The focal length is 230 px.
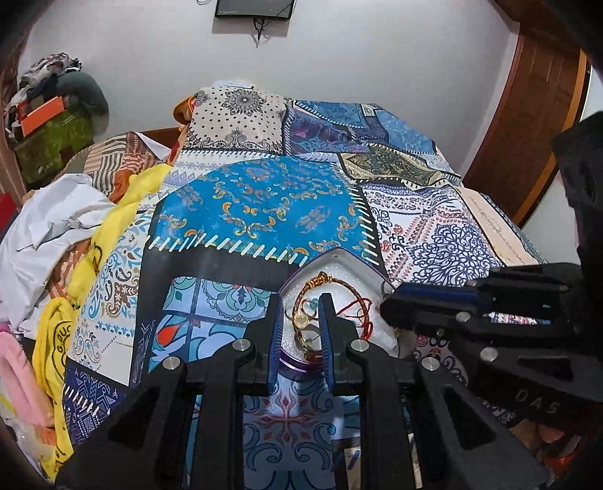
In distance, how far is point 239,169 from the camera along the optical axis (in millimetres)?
262

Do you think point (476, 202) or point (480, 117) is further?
point (480, 117)

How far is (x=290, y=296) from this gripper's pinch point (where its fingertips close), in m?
0.025

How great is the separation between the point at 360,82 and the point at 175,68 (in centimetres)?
113.5

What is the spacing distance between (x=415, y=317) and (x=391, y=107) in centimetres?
169.3

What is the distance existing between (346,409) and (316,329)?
6.0 centimetres

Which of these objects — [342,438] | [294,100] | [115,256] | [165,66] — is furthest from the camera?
[165,66]

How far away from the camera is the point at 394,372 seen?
0.063 meters

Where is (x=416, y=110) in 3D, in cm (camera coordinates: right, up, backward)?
(85.3, 99.1, -137.3)

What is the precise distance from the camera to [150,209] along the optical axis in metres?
0.191

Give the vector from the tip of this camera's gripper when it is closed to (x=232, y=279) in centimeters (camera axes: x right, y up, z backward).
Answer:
(-5.3, 0.7, -4.0)

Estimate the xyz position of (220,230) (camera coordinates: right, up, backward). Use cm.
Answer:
(-7.1, 1.1, -19.2)

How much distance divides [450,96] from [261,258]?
6.572 feet

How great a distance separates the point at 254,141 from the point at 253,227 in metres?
0.322

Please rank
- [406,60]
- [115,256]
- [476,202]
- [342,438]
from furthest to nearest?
1. [406,60]
2. [476,202]
3. [115,256]
4. [342,438]

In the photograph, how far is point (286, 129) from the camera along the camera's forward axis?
20.36 inches

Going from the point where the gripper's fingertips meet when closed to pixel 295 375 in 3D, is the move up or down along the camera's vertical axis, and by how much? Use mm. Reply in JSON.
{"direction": "down", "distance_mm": 51}

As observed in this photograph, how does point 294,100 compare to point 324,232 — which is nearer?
point 324,232

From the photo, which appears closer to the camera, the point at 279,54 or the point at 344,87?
the point at 279,54

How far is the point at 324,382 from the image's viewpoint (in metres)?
0.133

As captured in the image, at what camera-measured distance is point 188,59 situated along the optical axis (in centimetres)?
87.6

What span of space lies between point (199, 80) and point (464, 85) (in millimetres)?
1939

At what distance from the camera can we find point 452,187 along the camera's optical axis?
314 millimetres

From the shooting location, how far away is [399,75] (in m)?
1.159

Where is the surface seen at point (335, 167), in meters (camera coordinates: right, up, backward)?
(0.059, 0.132, -0.391)

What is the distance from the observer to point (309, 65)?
1072mm

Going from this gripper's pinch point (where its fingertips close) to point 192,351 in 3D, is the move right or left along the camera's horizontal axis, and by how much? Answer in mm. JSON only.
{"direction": "left", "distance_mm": 74}
